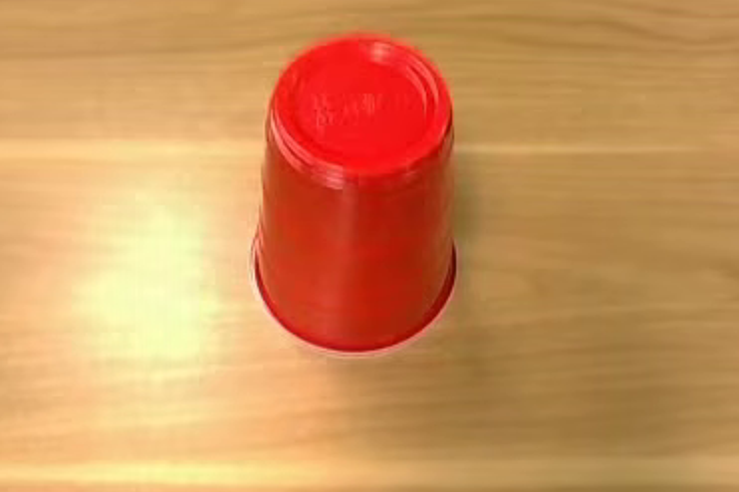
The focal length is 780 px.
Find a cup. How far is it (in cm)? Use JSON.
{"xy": [355, 249], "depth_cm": 28.4}
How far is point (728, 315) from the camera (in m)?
0.357
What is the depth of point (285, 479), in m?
0.322
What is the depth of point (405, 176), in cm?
25.8
